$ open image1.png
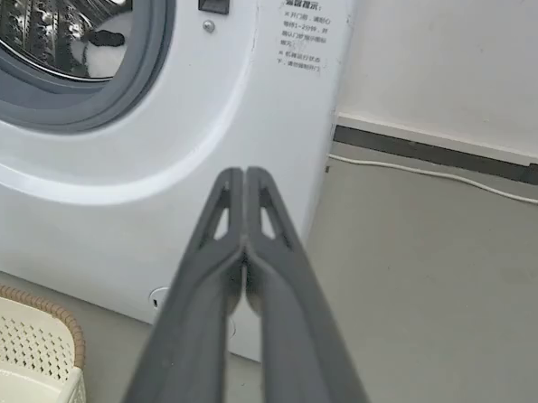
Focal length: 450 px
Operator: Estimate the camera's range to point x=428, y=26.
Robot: 76.4 centimeters.
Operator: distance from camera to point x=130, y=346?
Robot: 60.9 centimeters.
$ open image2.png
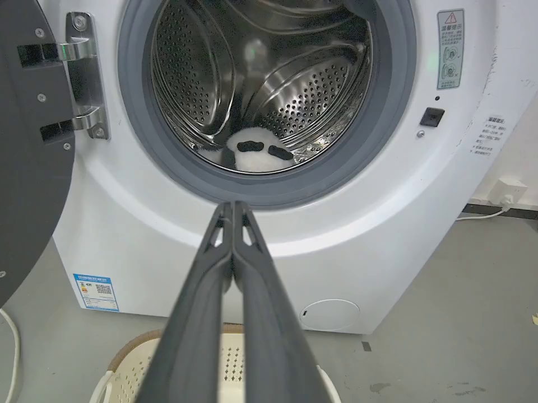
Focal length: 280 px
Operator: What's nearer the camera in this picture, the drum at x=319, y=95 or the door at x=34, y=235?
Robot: The door.
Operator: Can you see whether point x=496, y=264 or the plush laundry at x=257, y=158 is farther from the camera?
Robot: Point x=496, y=264.
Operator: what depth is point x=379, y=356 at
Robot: 60.0 centimeters.
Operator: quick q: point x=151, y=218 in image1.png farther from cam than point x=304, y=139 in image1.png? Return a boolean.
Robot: True
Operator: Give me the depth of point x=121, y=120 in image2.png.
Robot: 32.6 centimeters.
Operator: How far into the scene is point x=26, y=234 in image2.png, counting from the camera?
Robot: 26.9 centimeters.
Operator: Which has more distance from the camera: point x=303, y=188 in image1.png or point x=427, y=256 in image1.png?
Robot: Point x=427, y=256 in image1.png.
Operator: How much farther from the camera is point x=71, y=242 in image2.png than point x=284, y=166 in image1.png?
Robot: 5.8 centimeters.
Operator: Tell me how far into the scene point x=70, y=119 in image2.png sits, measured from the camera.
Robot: 26.7 centimeters.
